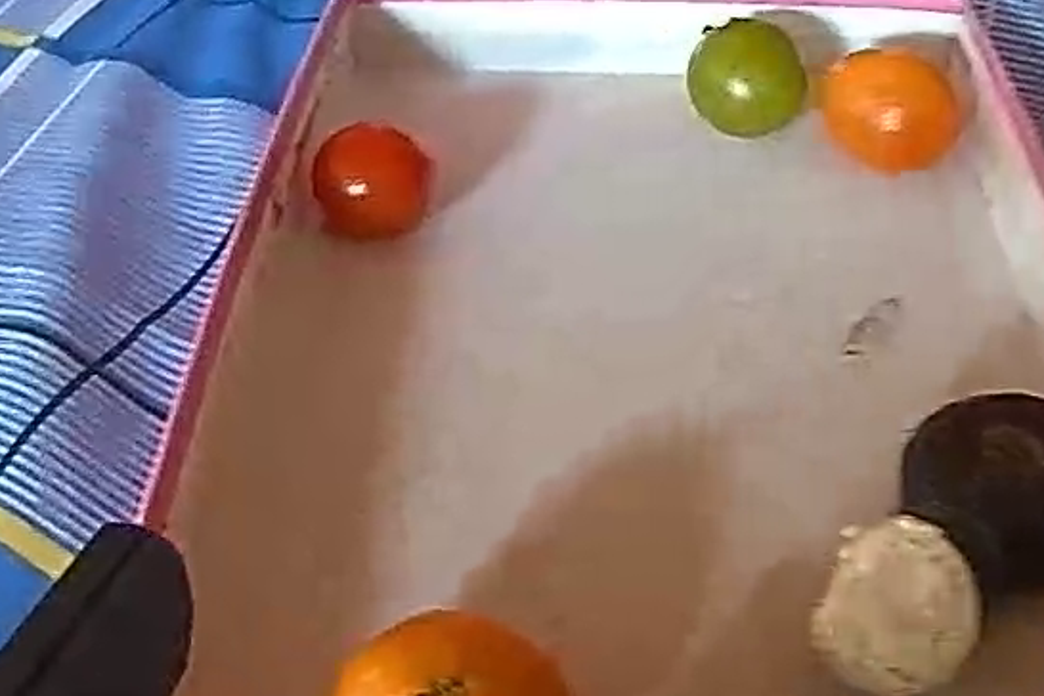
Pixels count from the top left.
Does dragging the green fruit at (748, 73) rightward take it away from the middle of the image?

Yes.

Tap the red tomato at (371, 180) on its left side, camera view. Does the red tomato at (371, 180) end up closer or farther, relative to the green fruit at (748, 73)?

Closer.

Which side of the photo, top or bottom, should a crop start from so that the red tomato at (371, 180) disappears before the green fruit at (748, 73)?

Bottom.

With y growing downward, would a filter keeping objects whose y is smaller than the y of the green fruit at (748, 73) keep the red tomato at (371, 180)?

No.

